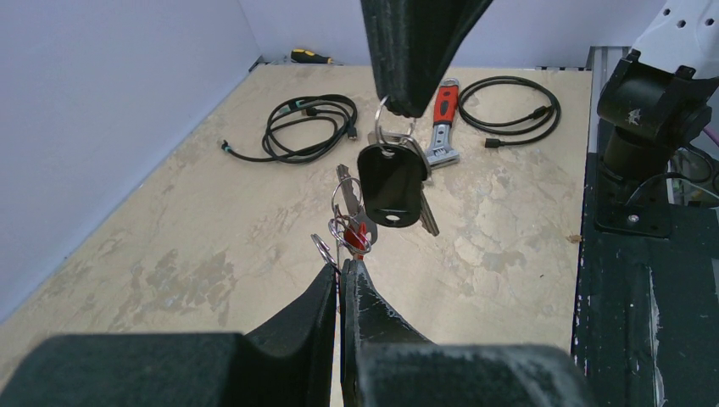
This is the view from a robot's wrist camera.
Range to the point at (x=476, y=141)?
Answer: 0.548m, roughly.
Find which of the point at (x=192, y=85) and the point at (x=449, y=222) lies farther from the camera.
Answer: Farther: the point at (x=192, y=85)
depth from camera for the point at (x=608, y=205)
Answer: Maybe 0.418m.
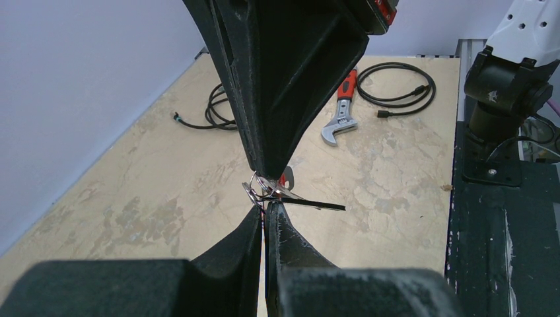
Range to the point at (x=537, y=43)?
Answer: 0.309m, roughly.
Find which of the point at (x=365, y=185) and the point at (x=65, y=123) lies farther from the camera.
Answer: Farther: the point at (x=65, y=123)
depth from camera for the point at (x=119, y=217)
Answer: Maybe 0.514m.
